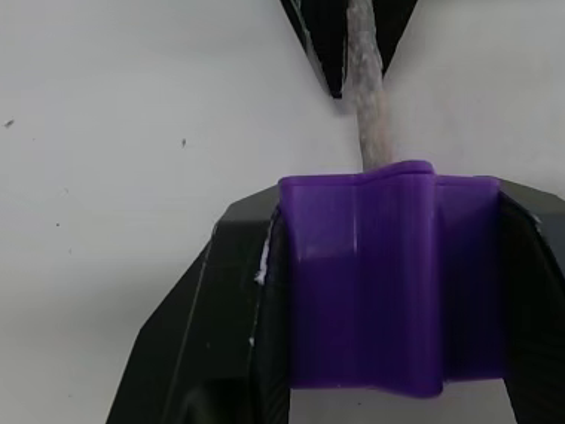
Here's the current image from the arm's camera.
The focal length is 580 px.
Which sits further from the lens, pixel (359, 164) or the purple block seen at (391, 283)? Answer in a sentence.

For the purple block seen at (391, 283) versus pixel (359, 164), the deeper object is pixel (359, 164).

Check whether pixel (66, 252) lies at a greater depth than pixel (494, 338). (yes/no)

yes

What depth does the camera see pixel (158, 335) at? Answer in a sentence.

From where the picture was taken, pixel (158, 335) is about 66 mm away.

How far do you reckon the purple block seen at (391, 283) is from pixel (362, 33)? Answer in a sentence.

From the purple block seen at (391, 283) to pixel (362, 33) it is 41 mm.

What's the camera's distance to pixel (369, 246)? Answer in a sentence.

From where the picture was taken, pixel (369, 246) is about 79 mm away.

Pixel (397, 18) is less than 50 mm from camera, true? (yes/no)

no

